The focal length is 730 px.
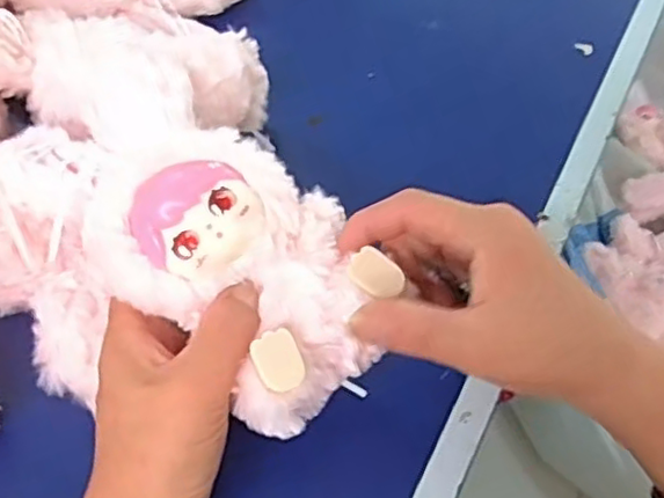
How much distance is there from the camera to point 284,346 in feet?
1.009

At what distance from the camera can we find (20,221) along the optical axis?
0.383 m

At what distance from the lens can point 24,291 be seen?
1.295 ft

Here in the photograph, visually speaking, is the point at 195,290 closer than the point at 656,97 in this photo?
Yes

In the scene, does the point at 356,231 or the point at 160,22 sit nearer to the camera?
the point at 356,231

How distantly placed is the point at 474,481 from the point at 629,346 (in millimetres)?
588

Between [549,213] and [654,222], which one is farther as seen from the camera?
[654,222]

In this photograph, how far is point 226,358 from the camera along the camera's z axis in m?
0.309

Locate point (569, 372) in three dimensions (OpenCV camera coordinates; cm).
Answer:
(10.1, 5.2, 31.0)

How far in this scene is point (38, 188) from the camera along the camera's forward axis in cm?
37.5

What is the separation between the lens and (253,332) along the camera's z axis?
1.038 ft

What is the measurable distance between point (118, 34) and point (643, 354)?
351 millimetres

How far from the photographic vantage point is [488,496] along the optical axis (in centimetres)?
85.1

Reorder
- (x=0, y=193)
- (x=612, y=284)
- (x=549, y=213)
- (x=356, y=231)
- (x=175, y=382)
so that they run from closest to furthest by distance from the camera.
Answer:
1. (x=175, y=382)
2. (x=356, y=231)
3. (x=0, y=193)
4. (x=549, y=213)
5. (x=612, y=284)

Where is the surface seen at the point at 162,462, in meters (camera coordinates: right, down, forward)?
(-0.068, 0.086, 0.295)

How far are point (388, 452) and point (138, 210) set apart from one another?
7.10 inches

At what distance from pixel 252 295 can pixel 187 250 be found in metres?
0.034

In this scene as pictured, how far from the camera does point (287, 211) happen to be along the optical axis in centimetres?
33.1

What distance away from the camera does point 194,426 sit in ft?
0.983

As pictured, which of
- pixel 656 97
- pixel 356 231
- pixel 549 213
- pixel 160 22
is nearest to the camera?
pixel 356 231

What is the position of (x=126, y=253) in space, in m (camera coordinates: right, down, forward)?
(-0.091, 0.002, 0.324)

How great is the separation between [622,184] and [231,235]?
914 millimetres

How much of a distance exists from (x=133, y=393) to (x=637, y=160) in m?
0.985
